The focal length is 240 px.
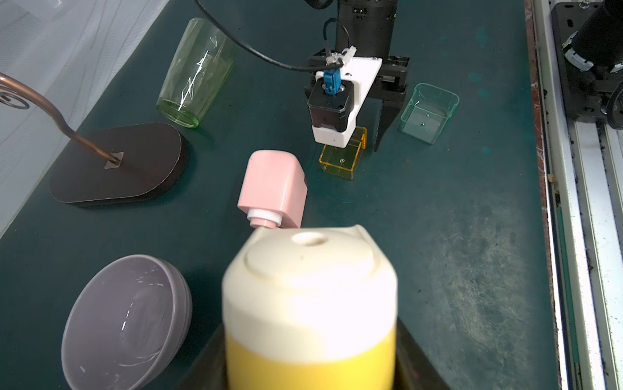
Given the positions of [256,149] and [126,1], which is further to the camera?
[126,1]

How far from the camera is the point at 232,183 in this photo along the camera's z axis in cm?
34.7

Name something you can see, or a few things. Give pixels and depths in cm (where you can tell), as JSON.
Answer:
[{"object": "purple bowl", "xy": [127, 325], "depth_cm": 27.7}, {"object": "yellow pencil sharpener", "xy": [307, 310]}]

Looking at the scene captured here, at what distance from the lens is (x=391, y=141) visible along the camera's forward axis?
1.063 ft

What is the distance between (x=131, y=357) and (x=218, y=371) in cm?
25.9

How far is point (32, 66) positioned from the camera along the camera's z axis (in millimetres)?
387

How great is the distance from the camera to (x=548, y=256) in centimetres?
24.8

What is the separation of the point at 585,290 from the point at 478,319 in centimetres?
10.5

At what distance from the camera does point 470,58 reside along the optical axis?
346mm

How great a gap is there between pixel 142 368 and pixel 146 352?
0.049ft

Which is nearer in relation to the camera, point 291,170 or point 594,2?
point 291,170

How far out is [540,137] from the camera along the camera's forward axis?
290 mm

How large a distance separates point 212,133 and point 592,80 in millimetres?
513

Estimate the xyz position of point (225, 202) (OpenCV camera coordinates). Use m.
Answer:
(-0.117, 0.008, 0.338)

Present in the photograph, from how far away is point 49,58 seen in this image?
40.1cm

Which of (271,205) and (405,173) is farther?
(405,173)

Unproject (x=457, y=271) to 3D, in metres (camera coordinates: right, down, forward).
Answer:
(0.154, 0.075, 0.259)

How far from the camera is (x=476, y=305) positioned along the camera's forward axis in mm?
245
